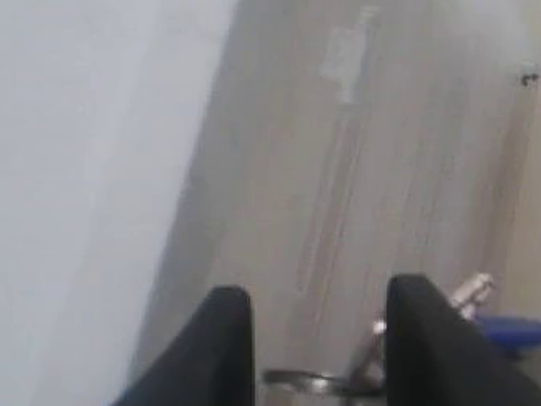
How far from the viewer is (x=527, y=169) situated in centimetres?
35.7

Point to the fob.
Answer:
(512,330)

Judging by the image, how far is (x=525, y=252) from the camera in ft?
1.131

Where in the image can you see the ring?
(312, 379)

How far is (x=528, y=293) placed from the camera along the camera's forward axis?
339 millimetres

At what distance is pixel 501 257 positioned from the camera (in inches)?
13.74

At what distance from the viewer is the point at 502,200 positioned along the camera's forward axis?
1.175ft
